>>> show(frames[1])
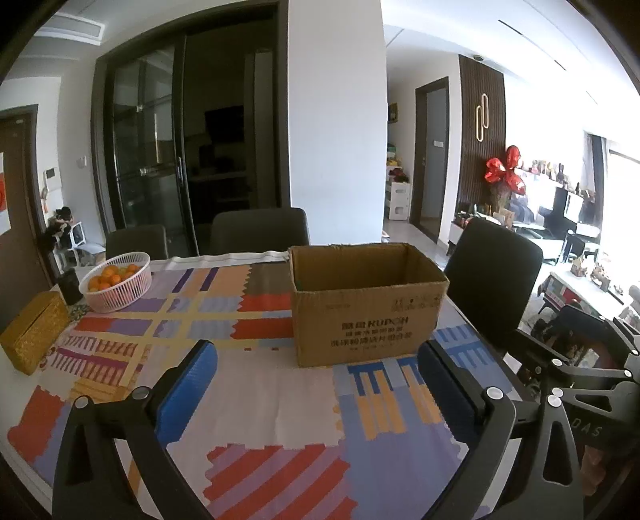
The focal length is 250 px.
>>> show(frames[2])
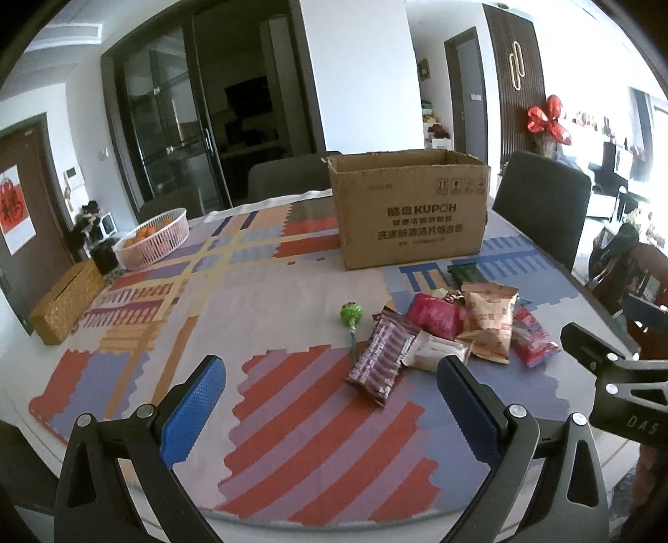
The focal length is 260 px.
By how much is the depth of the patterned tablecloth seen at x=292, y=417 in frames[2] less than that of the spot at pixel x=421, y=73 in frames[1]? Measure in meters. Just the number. 2.12
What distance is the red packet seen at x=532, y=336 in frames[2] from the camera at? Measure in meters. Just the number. 0.21
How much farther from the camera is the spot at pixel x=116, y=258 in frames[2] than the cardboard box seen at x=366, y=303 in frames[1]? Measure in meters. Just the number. 0.28
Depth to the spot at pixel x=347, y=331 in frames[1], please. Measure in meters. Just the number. 0.34
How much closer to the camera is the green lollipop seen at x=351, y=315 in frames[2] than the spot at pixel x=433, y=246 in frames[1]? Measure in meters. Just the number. 2.45
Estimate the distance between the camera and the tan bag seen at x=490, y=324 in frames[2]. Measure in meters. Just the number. 0.22
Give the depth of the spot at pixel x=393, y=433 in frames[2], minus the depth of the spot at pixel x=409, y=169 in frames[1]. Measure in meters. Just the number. -3.14
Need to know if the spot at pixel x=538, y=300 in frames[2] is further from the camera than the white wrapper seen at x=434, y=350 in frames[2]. Yes.
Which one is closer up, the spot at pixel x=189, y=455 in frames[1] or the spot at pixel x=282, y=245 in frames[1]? spot at pixel x=189, y=455 in frames[1]
